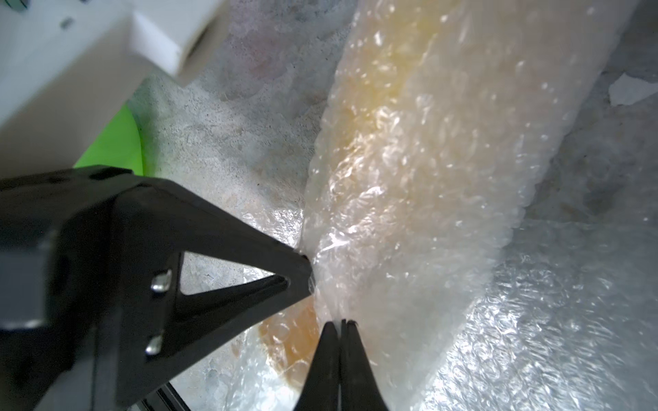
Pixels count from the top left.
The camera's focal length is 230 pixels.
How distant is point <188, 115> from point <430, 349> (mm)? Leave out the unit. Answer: 267
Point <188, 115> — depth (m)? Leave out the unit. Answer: 0.219
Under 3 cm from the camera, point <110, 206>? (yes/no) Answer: No.
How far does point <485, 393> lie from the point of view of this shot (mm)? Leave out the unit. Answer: 139
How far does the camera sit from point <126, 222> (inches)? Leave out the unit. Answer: 2.5
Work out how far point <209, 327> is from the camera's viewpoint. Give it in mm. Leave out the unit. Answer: 90
